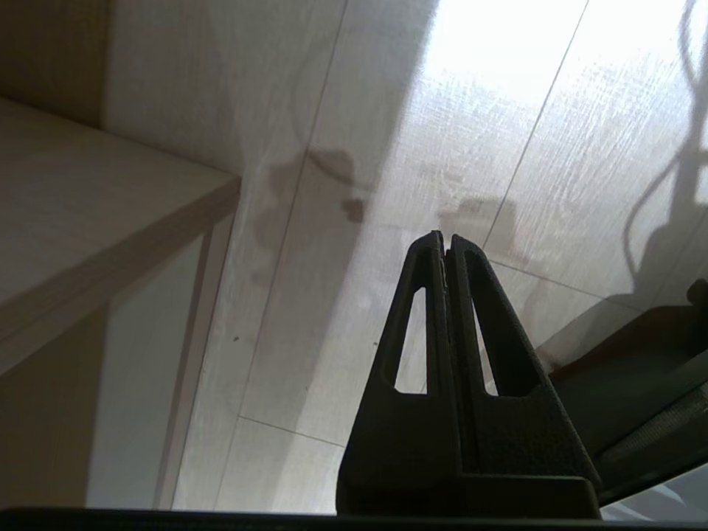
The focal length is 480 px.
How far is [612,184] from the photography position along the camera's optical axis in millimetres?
440

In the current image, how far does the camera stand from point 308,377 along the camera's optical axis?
1.847ft

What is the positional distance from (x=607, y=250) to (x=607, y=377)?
0.129 meters

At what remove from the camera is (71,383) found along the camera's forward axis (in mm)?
532

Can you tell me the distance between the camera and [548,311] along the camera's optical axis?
498 mm

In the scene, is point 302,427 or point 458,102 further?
point 302,427

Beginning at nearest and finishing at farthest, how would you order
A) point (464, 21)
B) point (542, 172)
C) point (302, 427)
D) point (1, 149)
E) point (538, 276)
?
1. point (1, 149)
2. point (464, 21)
3. point (542, 172)
4. point (538, 276)
5. point (302, 427)

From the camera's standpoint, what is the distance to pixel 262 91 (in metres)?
0.452

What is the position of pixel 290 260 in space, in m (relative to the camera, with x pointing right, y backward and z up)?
(-0.064, -0.512, 0.005)

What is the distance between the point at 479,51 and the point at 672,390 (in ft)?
1.045

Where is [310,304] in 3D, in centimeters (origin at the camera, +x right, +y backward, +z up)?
(-4.4, -52.7, -4.2)

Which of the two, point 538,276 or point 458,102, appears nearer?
point 458,102

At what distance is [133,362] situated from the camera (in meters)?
0.497

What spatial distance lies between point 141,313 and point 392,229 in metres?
0.253

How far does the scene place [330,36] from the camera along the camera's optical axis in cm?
42.8

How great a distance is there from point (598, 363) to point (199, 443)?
48.8 cm

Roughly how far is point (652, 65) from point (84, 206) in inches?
18.26

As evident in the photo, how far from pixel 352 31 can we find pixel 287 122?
0.101 meters

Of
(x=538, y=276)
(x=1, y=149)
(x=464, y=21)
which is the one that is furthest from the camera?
(x=538, y=276)

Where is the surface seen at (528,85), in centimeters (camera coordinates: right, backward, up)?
(15.9, -42.1, 16.3)

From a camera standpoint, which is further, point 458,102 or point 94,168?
point 458,102

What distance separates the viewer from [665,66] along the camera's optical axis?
39.9 cm

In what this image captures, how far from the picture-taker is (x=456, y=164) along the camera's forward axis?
0.452 m
